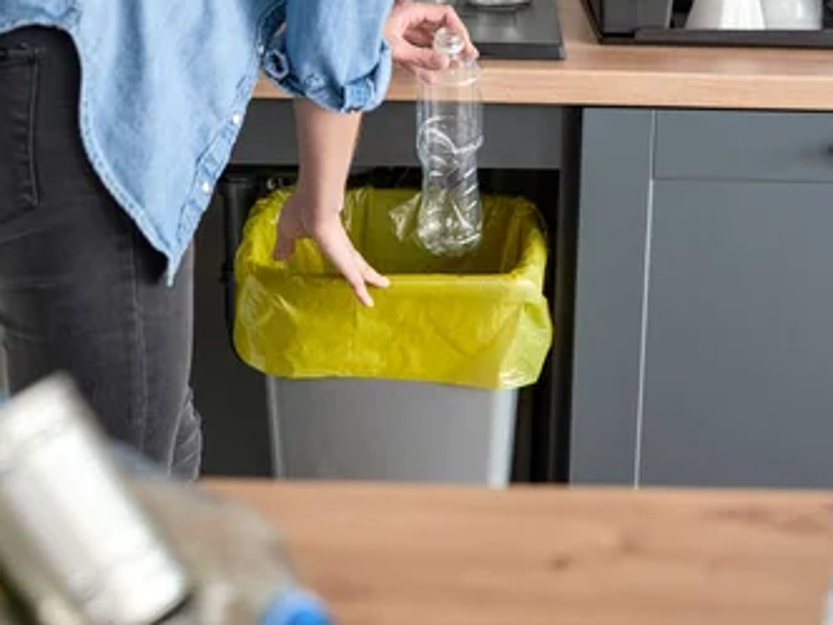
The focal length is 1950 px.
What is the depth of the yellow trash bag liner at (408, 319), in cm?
227.9
